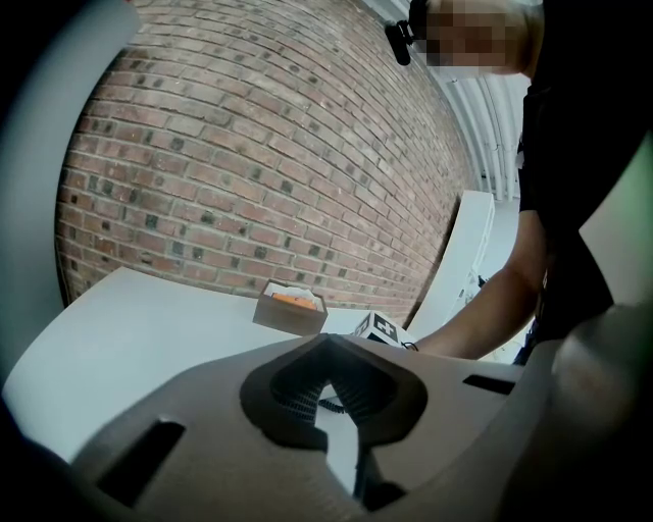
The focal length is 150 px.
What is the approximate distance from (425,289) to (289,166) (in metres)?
1.481

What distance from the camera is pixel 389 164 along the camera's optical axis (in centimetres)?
64.3

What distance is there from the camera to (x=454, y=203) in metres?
1.131

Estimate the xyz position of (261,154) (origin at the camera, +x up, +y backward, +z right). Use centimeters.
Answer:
(32.2, -40.2, -19.9)

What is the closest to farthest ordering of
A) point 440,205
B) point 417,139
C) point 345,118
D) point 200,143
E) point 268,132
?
point 200,143 < point 268,132 < point 345,118 < point 417,139 < point 440,205

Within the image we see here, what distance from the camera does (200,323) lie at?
0.301 meters

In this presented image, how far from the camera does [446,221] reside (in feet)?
3.696

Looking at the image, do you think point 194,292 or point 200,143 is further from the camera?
point 194,292

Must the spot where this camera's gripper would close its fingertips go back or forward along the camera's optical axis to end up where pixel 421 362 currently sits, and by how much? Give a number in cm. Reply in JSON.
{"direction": "back", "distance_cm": 5.7}

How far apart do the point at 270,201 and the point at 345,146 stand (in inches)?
14.12

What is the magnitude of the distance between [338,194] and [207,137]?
0.479 metres

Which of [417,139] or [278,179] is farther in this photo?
[417,139]

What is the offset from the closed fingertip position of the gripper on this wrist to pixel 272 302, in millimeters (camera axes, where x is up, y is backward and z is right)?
(-65, -289, -153)

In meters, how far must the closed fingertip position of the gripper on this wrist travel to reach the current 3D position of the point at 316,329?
0.370

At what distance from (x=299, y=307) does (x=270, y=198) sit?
0.350m

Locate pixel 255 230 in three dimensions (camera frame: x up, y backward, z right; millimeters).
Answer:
(91, -473, -230)

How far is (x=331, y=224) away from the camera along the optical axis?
602 millimetres

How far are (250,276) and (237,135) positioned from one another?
46.1cm

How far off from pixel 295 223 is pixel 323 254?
0.176 metres

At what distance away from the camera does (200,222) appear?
0.382m

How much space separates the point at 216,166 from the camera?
35.4 centimetres

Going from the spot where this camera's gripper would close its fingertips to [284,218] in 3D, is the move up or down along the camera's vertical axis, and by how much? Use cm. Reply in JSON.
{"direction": "up", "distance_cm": 19.1}

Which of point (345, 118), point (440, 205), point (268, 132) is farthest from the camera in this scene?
point (440, 205)

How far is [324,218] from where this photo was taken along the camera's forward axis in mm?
580

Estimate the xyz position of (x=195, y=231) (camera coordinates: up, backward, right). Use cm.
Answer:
(8.2, -38.1, -39.5)

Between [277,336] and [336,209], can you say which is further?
[336,209]

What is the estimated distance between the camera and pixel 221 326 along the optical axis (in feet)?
1.088
